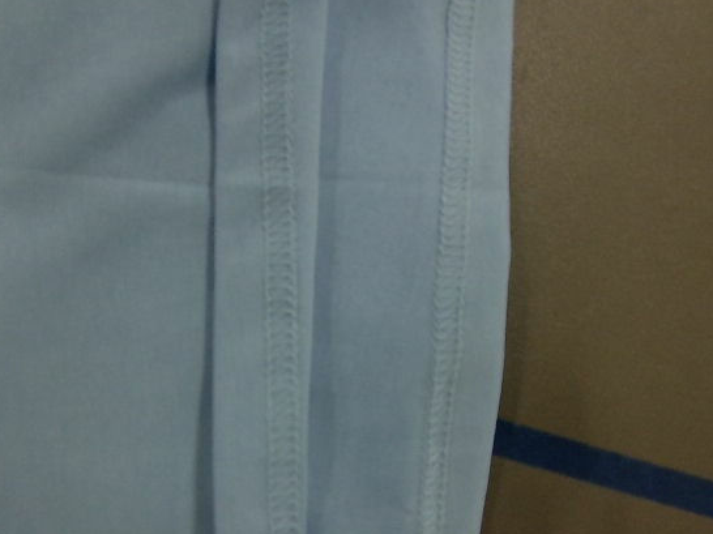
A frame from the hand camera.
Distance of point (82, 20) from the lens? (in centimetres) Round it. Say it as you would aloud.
Fifteen centimetres.
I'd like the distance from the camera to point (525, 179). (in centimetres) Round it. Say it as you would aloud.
Seventeen centimetres.
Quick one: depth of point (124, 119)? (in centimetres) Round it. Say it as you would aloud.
Fifteen centimetres.
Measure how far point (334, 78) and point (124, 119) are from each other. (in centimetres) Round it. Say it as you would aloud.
Five centimetres.
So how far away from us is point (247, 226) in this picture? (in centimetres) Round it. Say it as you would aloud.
Fifteen centimetres.
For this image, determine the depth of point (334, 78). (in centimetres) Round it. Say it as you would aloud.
Sixteen centimetres.
